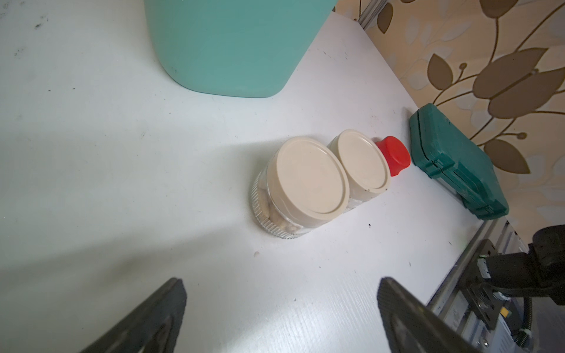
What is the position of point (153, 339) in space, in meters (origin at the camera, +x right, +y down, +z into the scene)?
(-0.051, 0.060, 0.077)

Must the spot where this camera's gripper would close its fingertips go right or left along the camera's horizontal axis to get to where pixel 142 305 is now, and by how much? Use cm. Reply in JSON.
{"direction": "left", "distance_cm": 5.2}

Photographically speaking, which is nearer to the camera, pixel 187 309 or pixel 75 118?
pixel 187 309

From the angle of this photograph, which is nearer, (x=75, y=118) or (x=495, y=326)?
(x=75, y=118)

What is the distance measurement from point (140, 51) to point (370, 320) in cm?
39.9

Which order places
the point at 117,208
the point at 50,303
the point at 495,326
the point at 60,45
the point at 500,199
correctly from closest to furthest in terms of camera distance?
the point at 50,303, the point at 117,208, the point at 60,45, the point at 495,326, the point at 500,199

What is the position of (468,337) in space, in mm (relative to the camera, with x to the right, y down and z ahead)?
(265, 214, 278)

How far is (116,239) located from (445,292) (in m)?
0.424

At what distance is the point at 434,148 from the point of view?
1.313 ft

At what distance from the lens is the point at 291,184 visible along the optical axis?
0.539 ft

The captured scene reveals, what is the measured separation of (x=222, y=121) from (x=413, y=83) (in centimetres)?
72.2

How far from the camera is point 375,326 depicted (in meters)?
0.222

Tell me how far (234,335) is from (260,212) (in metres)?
0.096

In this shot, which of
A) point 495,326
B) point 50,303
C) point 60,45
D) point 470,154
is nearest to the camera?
point 50,303

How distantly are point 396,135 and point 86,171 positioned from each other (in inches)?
20.77

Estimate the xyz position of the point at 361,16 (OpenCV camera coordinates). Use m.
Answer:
(0.297, -0.557, 0.732)

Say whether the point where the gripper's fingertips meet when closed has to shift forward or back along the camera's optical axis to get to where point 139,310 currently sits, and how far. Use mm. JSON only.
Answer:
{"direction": "back", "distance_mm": 24}

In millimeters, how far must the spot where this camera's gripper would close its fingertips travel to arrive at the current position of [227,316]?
101

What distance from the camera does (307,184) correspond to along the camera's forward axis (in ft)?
0.567

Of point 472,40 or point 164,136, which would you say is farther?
point 472,40

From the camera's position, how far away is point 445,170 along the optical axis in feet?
1.343

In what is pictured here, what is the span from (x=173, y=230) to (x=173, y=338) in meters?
0.102

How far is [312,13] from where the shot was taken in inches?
7.97

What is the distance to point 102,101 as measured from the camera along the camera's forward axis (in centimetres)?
19.2

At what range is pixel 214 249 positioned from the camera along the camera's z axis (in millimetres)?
181

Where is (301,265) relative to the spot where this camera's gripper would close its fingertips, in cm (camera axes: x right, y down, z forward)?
(2.1, 4.0, 11.7)

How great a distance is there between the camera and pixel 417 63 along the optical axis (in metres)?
0.660
